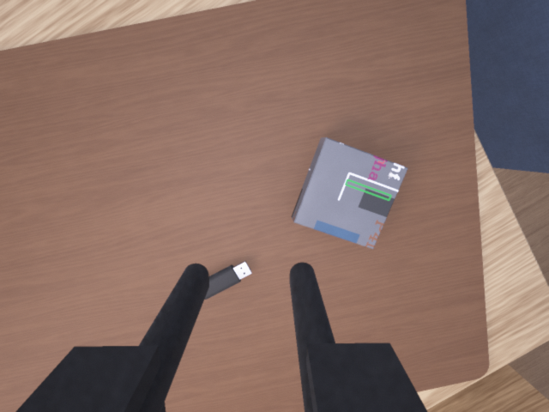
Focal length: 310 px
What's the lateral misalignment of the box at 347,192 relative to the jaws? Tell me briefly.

70 millimetres to the right, roughly.

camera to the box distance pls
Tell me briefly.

Somewhere near 246 millimetres.

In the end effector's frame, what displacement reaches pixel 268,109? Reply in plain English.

8 millimetres to the right, 77 millimetres up and 139 millimetres forward in the hand's frame.

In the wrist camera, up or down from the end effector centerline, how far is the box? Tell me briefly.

Around 13 millimetres up, I think.

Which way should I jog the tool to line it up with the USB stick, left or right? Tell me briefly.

Hmm, left.

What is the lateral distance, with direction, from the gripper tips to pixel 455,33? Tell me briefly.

Looks like 157 millimetres to the right.

